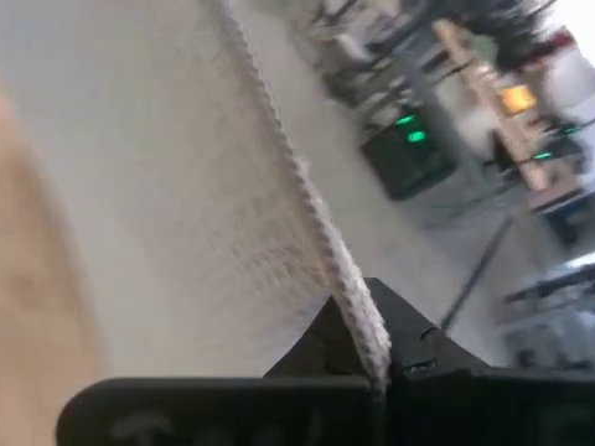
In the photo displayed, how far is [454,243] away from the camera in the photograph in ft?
10.354

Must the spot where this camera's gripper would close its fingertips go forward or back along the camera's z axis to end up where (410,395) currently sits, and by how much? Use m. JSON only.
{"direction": "back", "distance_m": 0.050}

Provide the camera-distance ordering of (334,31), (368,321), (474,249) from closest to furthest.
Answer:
(368,321) < (334,31) < (474,249)

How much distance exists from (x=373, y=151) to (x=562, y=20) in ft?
5.832

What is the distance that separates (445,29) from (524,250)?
112.02 inches

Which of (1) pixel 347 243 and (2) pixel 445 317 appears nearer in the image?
(1) pixel 347 243

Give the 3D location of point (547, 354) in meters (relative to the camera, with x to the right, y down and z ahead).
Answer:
(1.866, 0.986, 2.888)

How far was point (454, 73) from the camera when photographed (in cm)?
293.6

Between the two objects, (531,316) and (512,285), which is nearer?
(531,316)

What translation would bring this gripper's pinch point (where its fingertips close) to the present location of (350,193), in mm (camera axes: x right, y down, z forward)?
(307, -195, 2321)

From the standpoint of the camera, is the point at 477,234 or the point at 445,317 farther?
the point at 477,234

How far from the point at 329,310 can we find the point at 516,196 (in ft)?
9.644

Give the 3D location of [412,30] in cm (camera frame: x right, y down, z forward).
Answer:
(87.3, -146.4, 300.3)

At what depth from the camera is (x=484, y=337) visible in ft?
9.090

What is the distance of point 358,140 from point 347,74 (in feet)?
2.197

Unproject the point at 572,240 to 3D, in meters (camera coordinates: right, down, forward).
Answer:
(3.134, 0.205, 4.409)

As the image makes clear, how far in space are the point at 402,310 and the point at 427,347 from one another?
0.017 metres

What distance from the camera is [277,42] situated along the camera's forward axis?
267.6 cm

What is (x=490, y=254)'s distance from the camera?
3594mm

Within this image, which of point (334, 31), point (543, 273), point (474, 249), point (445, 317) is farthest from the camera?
point (543, 273)

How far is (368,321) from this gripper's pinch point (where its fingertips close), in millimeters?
31

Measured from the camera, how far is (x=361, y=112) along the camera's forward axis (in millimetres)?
3031

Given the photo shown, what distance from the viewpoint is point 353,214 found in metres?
2.342

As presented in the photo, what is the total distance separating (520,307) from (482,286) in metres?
0.382

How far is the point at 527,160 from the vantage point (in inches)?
93.65

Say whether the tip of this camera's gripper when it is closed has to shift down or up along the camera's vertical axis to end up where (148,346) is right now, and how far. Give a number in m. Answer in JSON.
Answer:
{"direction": "down", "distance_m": 0.033}

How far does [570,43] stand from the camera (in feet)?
9.534
